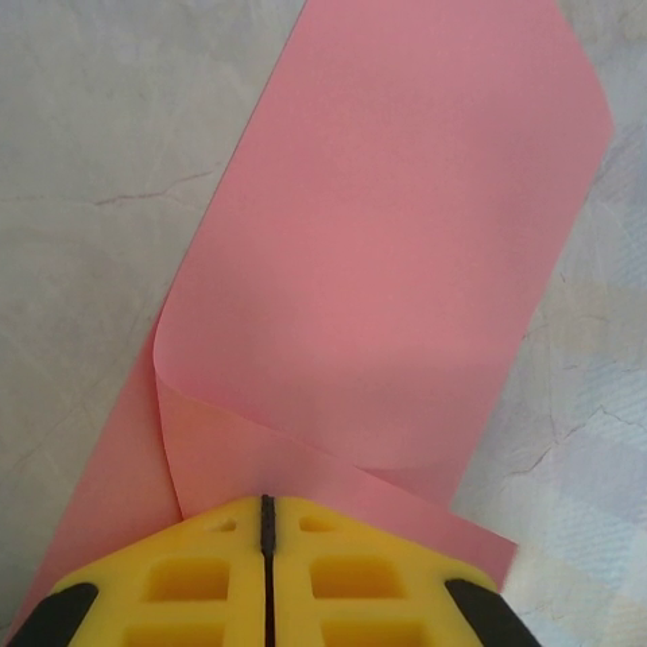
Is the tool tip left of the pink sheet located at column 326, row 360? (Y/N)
Y.
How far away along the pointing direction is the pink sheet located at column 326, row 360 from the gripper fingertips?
1.3 cm.
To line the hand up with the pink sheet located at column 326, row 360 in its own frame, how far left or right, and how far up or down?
Right 1.0 cm, up 2.6 cm.
